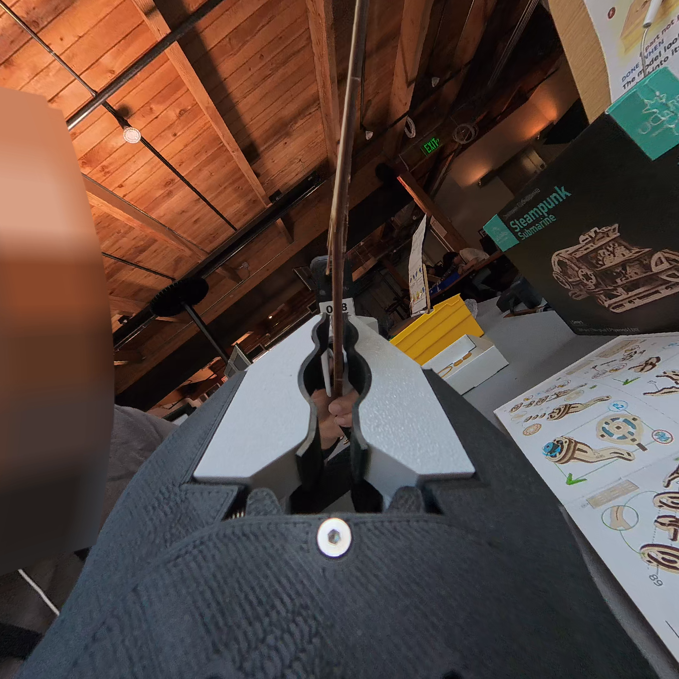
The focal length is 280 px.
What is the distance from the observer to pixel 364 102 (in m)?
3.919

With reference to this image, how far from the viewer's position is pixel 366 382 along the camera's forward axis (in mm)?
92

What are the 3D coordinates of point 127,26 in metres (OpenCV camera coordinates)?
(-1.391, -2.058, 1.872)

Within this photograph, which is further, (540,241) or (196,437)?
(540,241)

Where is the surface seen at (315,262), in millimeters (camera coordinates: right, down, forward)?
(-26, -84, 309)

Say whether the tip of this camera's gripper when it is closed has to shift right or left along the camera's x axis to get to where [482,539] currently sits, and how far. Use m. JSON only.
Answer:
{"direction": "right", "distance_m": 0.027}

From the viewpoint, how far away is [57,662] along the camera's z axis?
4.1cm

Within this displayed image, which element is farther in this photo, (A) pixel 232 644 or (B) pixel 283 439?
(B) pixel 283 439

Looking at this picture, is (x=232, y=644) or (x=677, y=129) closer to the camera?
(x=232, y=644)

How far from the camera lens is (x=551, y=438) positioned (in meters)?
0.202

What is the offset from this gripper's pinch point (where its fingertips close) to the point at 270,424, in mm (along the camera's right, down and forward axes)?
(-17, 36, -77)

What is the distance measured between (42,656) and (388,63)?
16.649ft

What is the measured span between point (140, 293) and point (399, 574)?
5.214 meters

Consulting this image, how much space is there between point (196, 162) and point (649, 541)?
12.643 ft

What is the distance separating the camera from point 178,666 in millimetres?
38

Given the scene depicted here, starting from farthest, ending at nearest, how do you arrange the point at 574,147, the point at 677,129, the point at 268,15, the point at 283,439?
the point at 268,15, the point at 574,147, the point at 677,129, the point at 283,439

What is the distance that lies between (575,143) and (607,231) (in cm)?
7.1

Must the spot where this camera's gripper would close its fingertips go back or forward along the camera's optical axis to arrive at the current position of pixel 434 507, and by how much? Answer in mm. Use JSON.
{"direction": "back", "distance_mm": 94}

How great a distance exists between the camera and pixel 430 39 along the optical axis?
3717 millimetres

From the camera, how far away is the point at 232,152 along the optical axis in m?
2.881

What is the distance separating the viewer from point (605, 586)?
0.129 meters

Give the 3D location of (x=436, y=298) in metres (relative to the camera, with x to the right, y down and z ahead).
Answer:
(1.605, -0.679, 4.692)

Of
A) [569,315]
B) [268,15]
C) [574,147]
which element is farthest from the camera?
[268,15]

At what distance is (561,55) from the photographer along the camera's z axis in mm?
4556

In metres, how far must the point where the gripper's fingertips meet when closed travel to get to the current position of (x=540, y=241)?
0.251

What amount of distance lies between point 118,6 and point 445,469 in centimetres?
305.6

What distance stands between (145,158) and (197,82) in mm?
926
